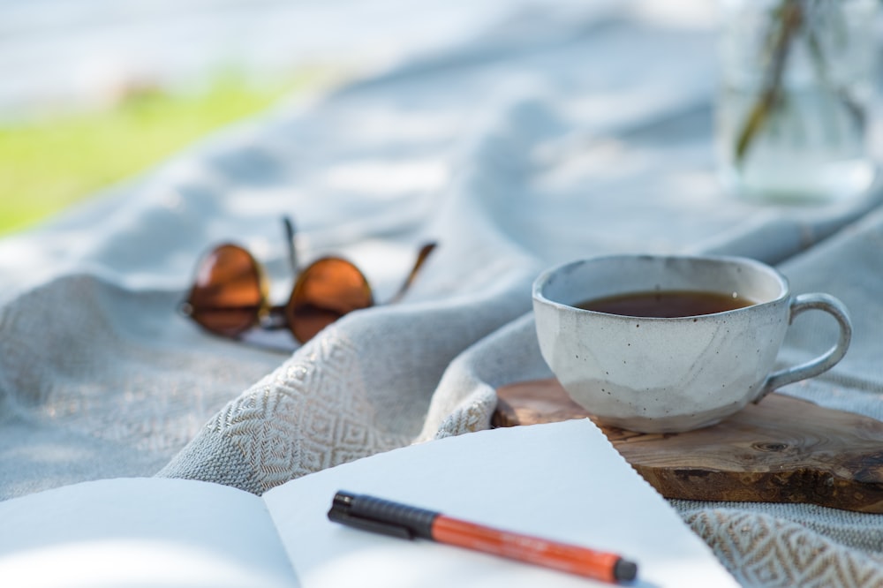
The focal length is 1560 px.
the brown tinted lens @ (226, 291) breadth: 0.05 metres
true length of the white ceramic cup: 0.13 metres
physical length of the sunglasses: 0.13 metres
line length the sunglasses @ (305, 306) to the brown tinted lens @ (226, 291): 0.07 metres
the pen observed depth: 0.56 metres
